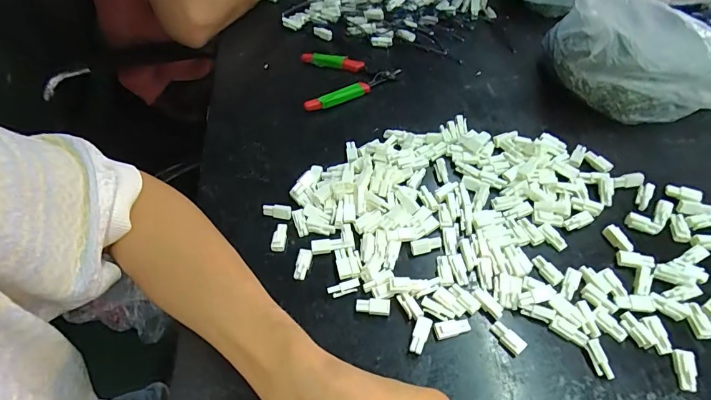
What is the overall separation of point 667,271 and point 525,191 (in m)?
0.118

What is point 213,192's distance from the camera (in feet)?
1.267

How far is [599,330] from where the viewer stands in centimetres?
28.8

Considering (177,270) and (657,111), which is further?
(657,111)

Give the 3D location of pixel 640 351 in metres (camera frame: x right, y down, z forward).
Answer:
(0.198, 0.105, 0.284)

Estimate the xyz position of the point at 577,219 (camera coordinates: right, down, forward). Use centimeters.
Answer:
(18.7, 1.7, 34.3)

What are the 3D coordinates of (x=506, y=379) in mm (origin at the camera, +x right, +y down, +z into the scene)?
(103, 122, 277)

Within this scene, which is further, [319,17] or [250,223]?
[319,17]

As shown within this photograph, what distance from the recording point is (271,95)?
49.0cm

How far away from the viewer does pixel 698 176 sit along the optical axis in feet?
1.216

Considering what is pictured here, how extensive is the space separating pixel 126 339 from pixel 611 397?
1.120m

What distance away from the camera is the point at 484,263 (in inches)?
12.66

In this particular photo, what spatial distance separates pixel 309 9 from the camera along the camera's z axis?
0.579m

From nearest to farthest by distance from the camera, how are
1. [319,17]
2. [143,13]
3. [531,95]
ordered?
1. [531,95]
2. [319,17]
3. [143,13]

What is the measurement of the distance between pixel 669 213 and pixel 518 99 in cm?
18.5

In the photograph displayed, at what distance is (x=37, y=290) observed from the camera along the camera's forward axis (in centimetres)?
23.9

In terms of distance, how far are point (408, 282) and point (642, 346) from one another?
16.6 cm

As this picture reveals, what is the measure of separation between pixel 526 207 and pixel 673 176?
0.145 meters

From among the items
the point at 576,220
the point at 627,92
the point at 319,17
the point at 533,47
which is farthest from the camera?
the point at 319,17

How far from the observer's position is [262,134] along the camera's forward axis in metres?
0.437

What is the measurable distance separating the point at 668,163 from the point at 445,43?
28.1 centimetres

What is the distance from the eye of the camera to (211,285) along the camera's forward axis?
285 mm

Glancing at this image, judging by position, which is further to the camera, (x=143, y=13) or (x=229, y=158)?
(x=143, y=13)
